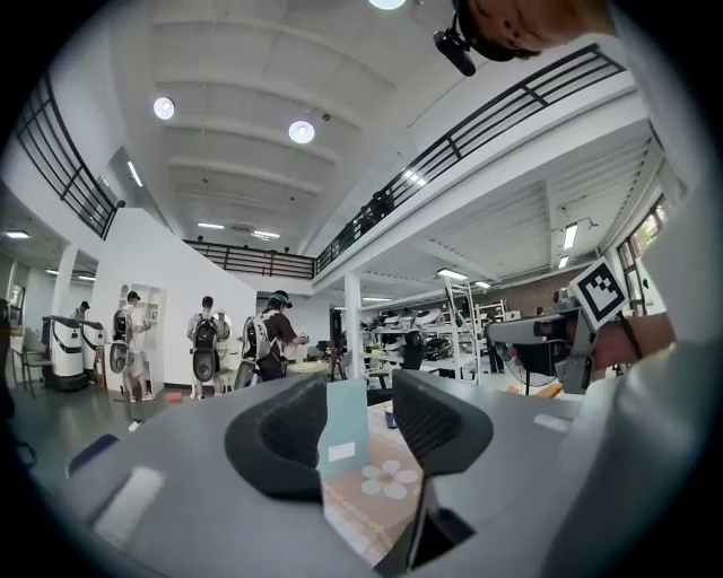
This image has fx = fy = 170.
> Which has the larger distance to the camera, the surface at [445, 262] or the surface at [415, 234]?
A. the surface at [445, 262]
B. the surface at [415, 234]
A
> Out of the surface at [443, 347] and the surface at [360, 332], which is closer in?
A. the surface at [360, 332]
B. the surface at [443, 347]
B
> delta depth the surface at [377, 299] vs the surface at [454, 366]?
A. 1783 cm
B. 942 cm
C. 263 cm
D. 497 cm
D
